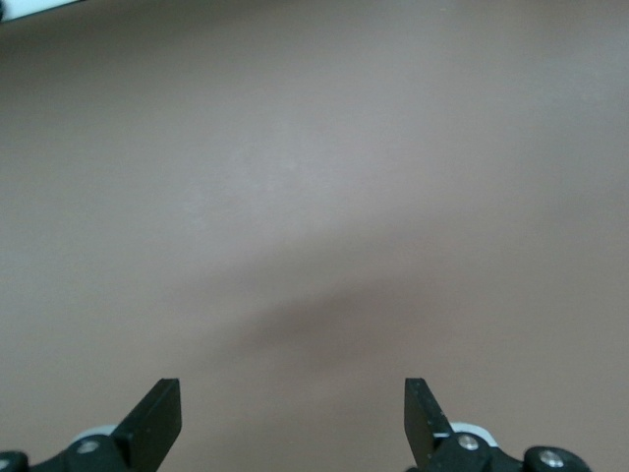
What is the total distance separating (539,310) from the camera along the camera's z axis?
1.440ft

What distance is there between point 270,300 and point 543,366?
0.33 meters

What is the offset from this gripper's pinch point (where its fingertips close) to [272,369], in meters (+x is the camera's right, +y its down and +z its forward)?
(-0.039, 0.081, 0.259)

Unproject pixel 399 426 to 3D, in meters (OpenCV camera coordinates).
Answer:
(0.095, 0.215, 0.439)

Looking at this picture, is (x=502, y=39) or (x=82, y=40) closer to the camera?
(x=82, y=40)

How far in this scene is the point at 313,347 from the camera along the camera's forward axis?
16.69 inches

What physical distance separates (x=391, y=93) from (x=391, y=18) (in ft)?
0.26

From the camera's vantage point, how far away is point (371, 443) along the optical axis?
0.44m

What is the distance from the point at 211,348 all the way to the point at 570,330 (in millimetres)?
414

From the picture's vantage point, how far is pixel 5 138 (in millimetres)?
385

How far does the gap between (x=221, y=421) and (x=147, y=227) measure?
22.9 centimetres

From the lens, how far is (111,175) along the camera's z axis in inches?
15.56

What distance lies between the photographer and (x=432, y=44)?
407 millimetres

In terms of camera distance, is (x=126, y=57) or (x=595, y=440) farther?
(x=595, y=440)

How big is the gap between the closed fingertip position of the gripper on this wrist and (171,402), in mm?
50

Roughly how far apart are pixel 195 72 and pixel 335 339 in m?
0.32

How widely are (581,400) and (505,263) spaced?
195 mm

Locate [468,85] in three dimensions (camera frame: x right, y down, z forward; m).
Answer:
(0.165, -0.169, 0.413)

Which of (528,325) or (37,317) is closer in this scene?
(37,317)

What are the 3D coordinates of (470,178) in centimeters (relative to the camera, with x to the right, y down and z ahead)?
(17.0, -6.9, 42.1)

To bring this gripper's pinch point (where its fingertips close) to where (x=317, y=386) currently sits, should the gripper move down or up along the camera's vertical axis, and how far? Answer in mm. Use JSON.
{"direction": "down", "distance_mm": 103}

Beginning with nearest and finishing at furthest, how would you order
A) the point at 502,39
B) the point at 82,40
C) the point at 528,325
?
the point at 82,40, the point at 502,39, the point at 528,325

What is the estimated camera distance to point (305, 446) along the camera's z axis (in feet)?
1.42

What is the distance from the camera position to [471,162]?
42.0cm

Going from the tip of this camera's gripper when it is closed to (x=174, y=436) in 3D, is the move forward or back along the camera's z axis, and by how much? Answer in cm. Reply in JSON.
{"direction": "back", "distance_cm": 1.9}

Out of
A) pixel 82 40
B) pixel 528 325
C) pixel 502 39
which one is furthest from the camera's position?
pixel 528 325

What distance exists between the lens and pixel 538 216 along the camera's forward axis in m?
0.43
